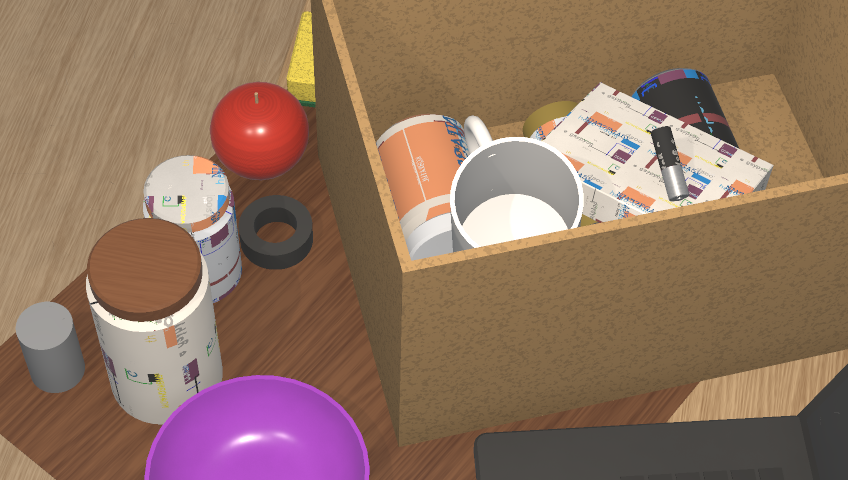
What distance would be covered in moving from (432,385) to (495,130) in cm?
28.5

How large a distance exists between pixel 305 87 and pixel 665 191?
0.31m

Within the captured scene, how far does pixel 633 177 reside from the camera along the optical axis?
1.18 m

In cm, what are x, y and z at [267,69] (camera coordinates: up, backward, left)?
(23.4, -235.0, 21.5)

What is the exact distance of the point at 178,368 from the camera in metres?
1.12

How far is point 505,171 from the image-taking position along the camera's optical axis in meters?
1.16

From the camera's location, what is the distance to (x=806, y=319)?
3.866 feet

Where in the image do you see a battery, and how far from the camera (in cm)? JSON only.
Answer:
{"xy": [669, 163], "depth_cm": 116.0}

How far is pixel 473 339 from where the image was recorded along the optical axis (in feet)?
3.56

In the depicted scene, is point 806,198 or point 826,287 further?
point 826,287

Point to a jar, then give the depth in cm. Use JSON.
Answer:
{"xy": [199, 212], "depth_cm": 115.6}

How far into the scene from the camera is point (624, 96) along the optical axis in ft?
4.08

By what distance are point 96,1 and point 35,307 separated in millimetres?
1317

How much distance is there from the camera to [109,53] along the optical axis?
2359 mm

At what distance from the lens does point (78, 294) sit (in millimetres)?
1245

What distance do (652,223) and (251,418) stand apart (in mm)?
325

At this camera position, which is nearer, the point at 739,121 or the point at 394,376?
the point at 394,376

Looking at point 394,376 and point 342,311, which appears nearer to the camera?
point 394,376

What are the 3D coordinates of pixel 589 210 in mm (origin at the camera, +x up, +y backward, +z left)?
(20, -1182, -114)
